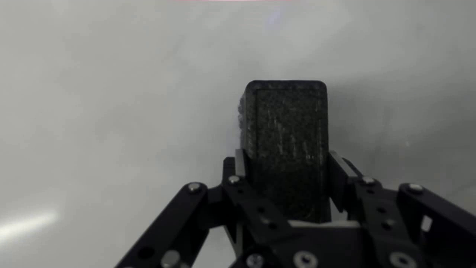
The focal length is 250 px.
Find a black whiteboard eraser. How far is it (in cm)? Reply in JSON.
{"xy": [290, 119], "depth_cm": 15.8}
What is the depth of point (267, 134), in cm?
15.7
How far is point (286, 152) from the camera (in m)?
0.16
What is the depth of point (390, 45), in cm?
24.7
